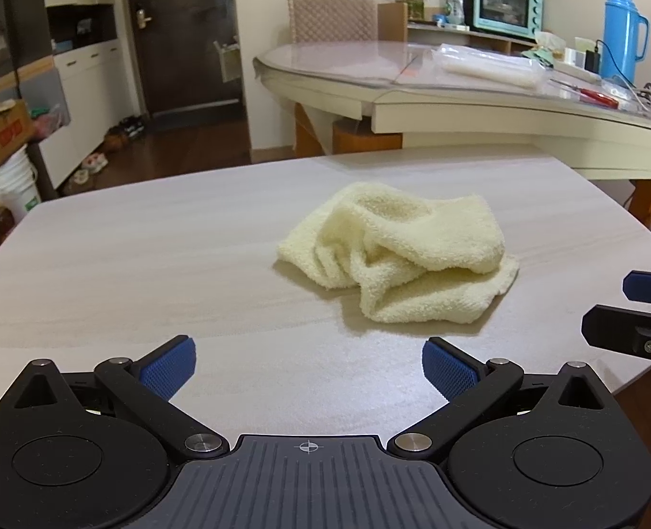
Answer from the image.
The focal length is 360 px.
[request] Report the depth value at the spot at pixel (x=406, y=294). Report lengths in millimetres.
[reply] I'd say 238 mm.
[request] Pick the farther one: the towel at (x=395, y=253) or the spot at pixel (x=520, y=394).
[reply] Looks like the towel at (x=395, y=253).
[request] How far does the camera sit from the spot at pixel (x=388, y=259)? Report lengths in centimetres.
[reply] It's about 23.7 cm away.
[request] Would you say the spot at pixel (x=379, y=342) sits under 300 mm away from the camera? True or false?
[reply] true
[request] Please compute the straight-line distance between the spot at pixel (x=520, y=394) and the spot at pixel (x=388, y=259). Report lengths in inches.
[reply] It comes to 6.4 in.
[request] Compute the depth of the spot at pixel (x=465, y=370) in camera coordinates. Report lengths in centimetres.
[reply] The camera is 10.2 cm from the spot at pixel (x=465, y=370).
